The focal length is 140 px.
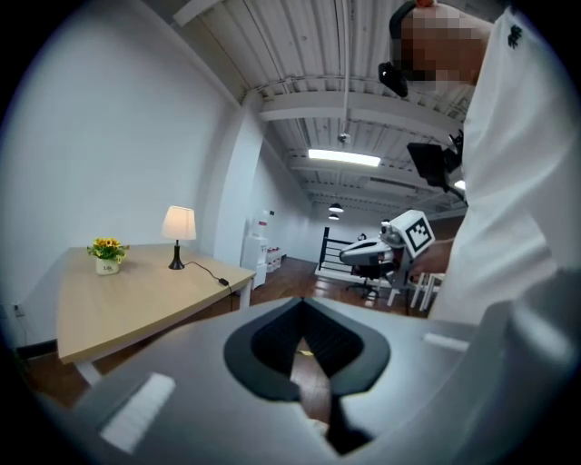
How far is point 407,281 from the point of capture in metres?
0.227

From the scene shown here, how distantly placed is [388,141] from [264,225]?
2727 mm

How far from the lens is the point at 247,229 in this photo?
2411 mm

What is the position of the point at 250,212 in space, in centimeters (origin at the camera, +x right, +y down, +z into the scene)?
(-79.1, -30.1, 239.7)

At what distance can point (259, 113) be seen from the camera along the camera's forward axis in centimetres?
157.0

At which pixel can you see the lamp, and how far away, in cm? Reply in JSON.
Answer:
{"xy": [179, 223], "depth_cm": 60.9}

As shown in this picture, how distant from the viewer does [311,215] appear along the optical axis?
498.3cm

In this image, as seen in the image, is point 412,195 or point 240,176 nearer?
point 240,176

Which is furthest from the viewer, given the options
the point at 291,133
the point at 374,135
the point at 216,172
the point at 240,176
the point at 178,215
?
the point at 291,133

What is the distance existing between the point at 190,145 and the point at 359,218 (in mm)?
4878

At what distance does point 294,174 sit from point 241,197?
2.689m

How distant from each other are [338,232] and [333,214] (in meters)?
0.649

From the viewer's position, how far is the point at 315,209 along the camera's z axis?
4.949 meters

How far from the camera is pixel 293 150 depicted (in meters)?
3.075

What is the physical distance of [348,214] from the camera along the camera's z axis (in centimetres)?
468.2

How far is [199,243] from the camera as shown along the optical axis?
147.1 centimetres

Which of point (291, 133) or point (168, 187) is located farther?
point (291, 133)

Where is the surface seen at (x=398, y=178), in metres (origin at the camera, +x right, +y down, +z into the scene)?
(2.475, -1.218, 2.690)
